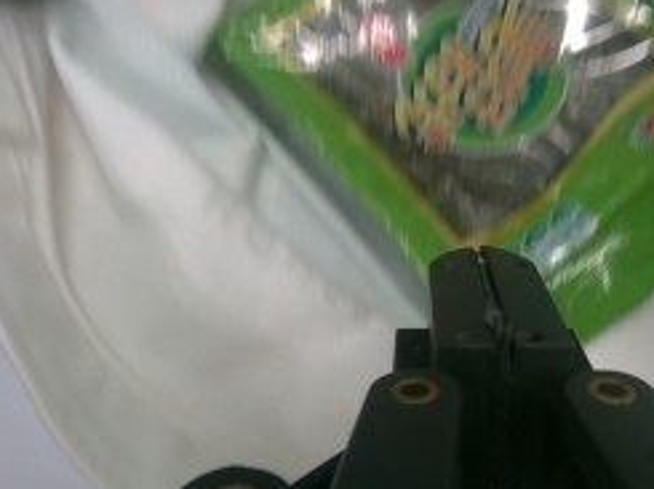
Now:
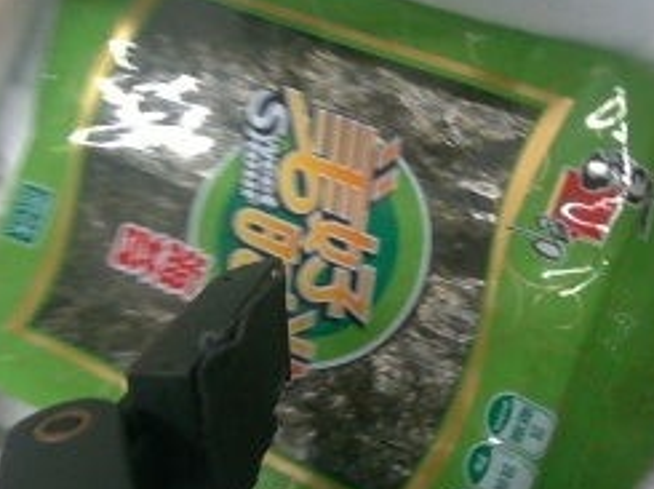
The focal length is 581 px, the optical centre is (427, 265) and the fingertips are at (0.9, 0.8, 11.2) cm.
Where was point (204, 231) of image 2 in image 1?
[419, 38]
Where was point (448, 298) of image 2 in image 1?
[560, 141]
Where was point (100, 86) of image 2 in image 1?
out of view
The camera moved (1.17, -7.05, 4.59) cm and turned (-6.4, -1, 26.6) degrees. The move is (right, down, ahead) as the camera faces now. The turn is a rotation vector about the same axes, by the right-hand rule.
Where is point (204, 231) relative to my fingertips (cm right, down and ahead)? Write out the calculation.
Match in image 1: (419, 38)
Lens distortion: small
Corrected for the turn = (419, 38) rotated by (6.4, 1, -26.6) degrees = (308, -11)
Shift in y = -11 - 231 = -242 px
Pixels from centre = -11 - 265 = -276 px
Depth = (focal length * move down - pixels from centre * move ahead) / shift = (581 * (-7.05) - (-276) * 4.59) / (-242) = (-4096.05 - (-1266.84)) / (-242) = -2829.21 / (-242) = 11.7 cm
Right of the camera = (x - centre x) * depth / focal length = (204 - 427) * 11.7 / 581 = -4.5 cm
Down from the camera = (y - centre y) * depth / focal length = (231 - 265) * 11.7 / 581 = -0.7 cm
Offset = (right, down, depth) - fingertips = (-4.5, -0.7, 11.7) - (0.9, 0.8, 11.2) = (-5.4, -1.5, 0.5) cm
Would the fingertips close on that exact spot? no
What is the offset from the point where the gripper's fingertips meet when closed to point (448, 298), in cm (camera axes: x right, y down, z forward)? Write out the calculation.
Match in image 1: (560, 141)
Lens distortion: small
Corrected for the turn = (560, 141) rotated by (6.4, 1, -26.6) degrees = (488, 22)
Shift in y = 22 - 298 = -276 px
Pixels from centre = 22 - 265 = -243 px
Depth = (focal length * move down - pixels from centre * move ahead) / shift = (581 * (-7.05) - (-243) * 4.59) / (-276) = (-4096.05 - (-1115.37)) / (-276) = -2980.68 / (-276) = 10.8 cm
Right of the camera = (x - centre x) * depth / focal length = (448 - 427) * 10.8 / 581 = 0.4 cm
Down from the camera = (y - centre y) * depth / focal length = (298 - 265) * 10.8 / 581 = 0.6 cm
Offset = (right, down, depth) - fingertips = (0.4, 0.6, 10.8) - (0.9, 0.8, 11.2) = (-0.5, -0.2, -0.4) cm
Would the fingertips close on that exact spot? yes
